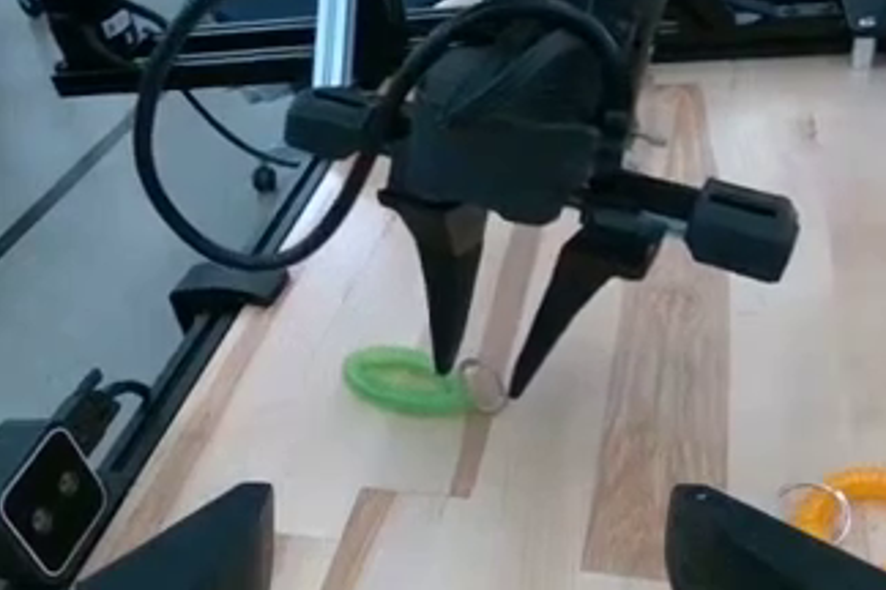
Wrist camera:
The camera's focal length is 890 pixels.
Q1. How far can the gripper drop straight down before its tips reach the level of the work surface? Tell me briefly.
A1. I'd estimate 0.168 m.

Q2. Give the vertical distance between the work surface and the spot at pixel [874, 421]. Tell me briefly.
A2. Its height is 0.000 m.

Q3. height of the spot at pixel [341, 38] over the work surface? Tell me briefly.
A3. Its height is 0.050 m.

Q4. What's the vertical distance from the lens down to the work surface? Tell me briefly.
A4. It's 0.254 m up.

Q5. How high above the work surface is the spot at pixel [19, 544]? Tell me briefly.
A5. Its height is 0.033 m.

